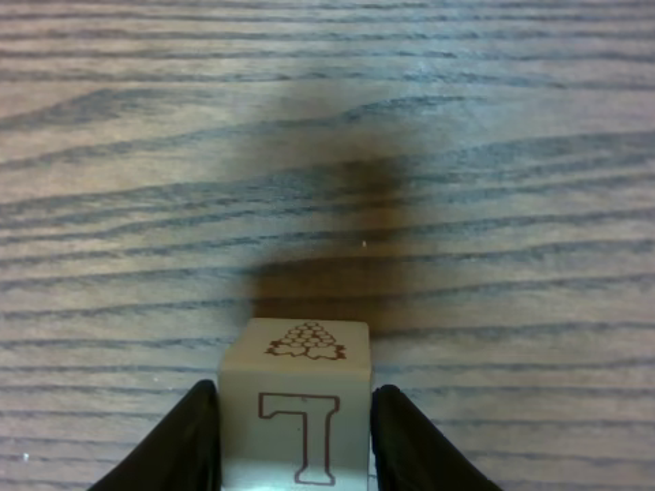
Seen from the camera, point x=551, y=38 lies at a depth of 0.102 meters.
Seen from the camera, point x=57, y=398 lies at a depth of 0.125 meters.
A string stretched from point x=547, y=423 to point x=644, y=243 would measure 0.051 meters.
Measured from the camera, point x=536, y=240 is 0.109 meters away.
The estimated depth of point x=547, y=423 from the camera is 0.116 meters.
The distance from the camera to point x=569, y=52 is 0.102 meters.
